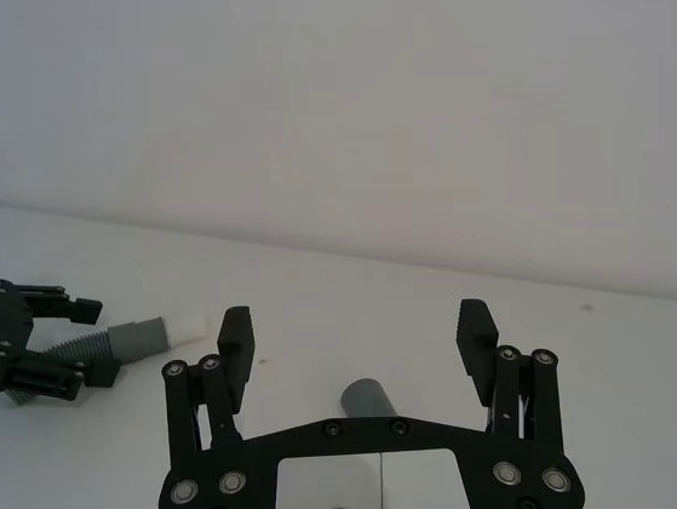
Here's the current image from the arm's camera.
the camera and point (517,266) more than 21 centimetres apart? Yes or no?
yes

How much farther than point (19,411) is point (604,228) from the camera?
In this image, point (604,228) is behind point (19,411) by roughly 10.2 centimetres.

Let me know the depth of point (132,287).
Point (132,287) is at a depth of 41.6 centimetres.

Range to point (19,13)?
Point (19,13) appears at a camera distance of 44.0 centimetres.

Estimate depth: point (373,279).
Seen from the camera, point (373,279) lies at a depth of 42.8 centimetres.

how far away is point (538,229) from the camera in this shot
The distance from the camera to point (538,229) is 41.1 centimetres.

